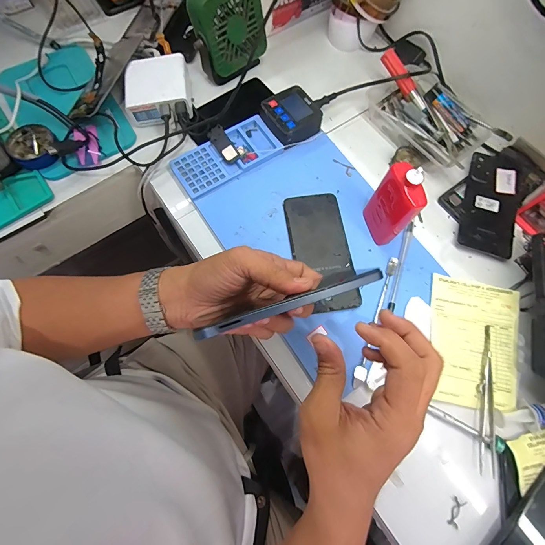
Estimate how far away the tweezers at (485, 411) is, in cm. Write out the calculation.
Edges: (487, 325), (492, 476)
Physical size across the line of sight ≈ 17.1 cm
Size in the image = √((492 − 487)² + (476 − 325)²) = 151 px
Focal length ≈ 310 px
Depth = focal length × physical size / size in the image = 310 × 17.1 / 151 = 35.1 cm
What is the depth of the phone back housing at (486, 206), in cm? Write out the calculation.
Edges: (500, 152), (483, 253)
Physical size across the line of sight ≈ 14.1 cm
Size in the image = √((500 − 483)² + (253 − 152)²) = 102 px
Depth = focal length × physical size / size in the image = 310 × 14.1 / 102 = 42.9 cm
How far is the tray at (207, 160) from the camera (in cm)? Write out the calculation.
Edges: (179, 183), (271, 131)
Physical size across the line of sight ≈ 14.7 cm
Size in the image = √((271 − 179)² + (183 − 131)²) = 106 px
Depth = focal length × physical size / size in the image = 310 × 14.7 / 106 = 43.0 cm
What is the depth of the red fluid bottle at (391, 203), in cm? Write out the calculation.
Edges: (420, 171), (375, 243)
Physical size across the line of sight ≈ 10.1 cm
Size in the image = √((420 − 375)² + (243 − 171)²) = 85 px
Depth = focal length × physical size / size in the image = 310 × 10.1 / 85 = 36.8 cm
